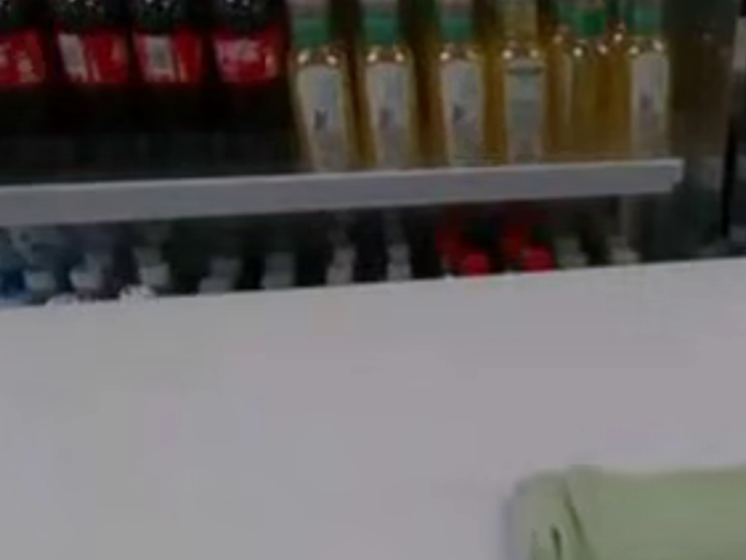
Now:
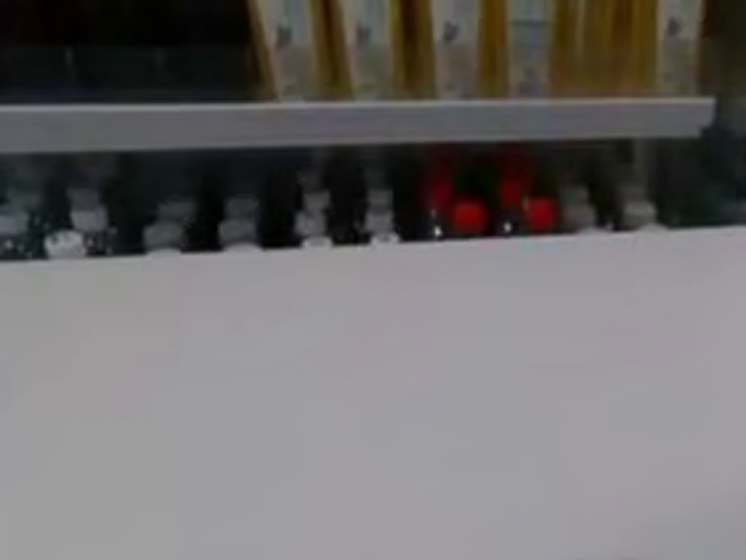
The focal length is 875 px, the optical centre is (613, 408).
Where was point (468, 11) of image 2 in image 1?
[473, 95]
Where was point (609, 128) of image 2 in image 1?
[594, 187]
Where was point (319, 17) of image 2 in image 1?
[350, 104]
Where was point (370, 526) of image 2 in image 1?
[411, 457]
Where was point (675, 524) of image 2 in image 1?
[614, 453]
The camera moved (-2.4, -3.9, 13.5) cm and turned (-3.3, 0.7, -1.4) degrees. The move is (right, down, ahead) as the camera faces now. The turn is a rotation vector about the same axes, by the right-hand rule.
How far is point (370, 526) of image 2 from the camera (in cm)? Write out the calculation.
Match in image 1: (411, 457)
Lens distortion: small
Without the rotation = (411, 457) rotated by (3.3, -0.7, 1.4) degrees = (399, 402)
Parallax in y = 402 - 526 = -124 px
Pixels from centre = 402 - 408 = -6 px
Depth = (focal length × move down - pixels from centre × move ahead) / parallax = (875 × (-3.9) - (-6) × 13.5) / (-124) = (-3412.5 - (-81)) / (-124) = -3331.5 / (-124) = 26.9 cm
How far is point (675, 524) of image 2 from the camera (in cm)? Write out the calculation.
Match in image 1: (614, 453)
Lens distortion: small
Without the rotation = (614, 453) rotated by (3.3, -0.7, 1.4) degrees = (603, 402)
Parallax in y = 402 - 524 = -122 px
Pixels from centre = 402 - 408 = -6 px
Depth = (focal length × move down - pixels from centre × move ahead) / parallax = (875 × (-3.9) - (-6) × 13.5) / (-122) = (-3412.5 - (-81)) / (-122) = -3331.5 / (-122) = 27.3 cm
